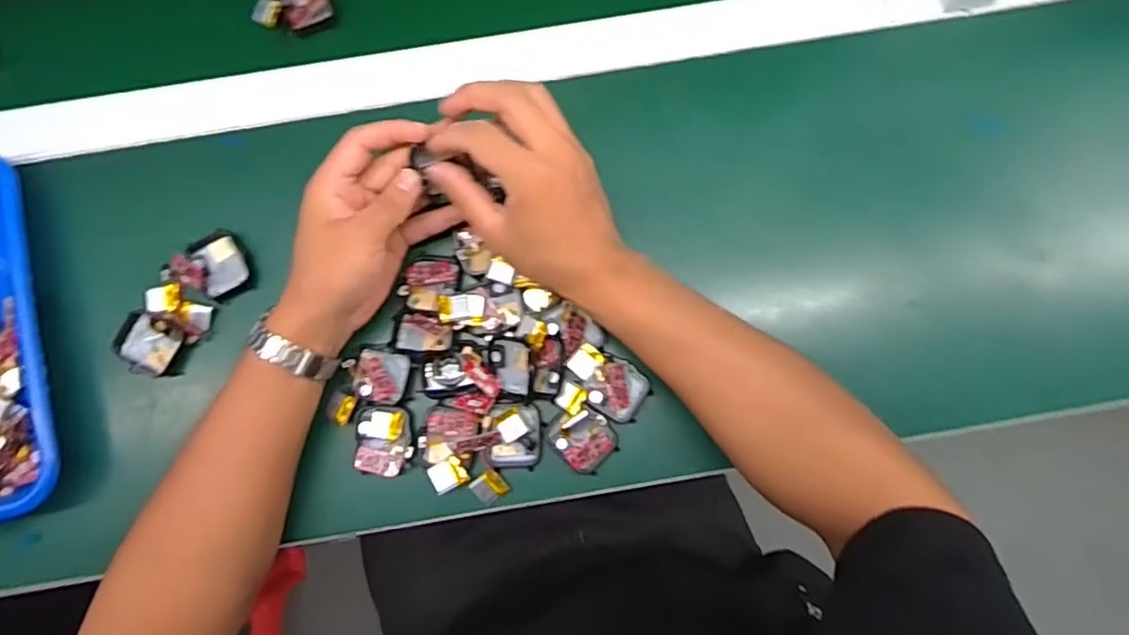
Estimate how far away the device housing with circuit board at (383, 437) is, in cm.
42.7
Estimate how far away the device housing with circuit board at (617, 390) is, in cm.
42.7
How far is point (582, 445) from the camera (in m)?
0.415
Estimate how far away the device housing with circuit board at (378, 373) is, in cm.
43.2
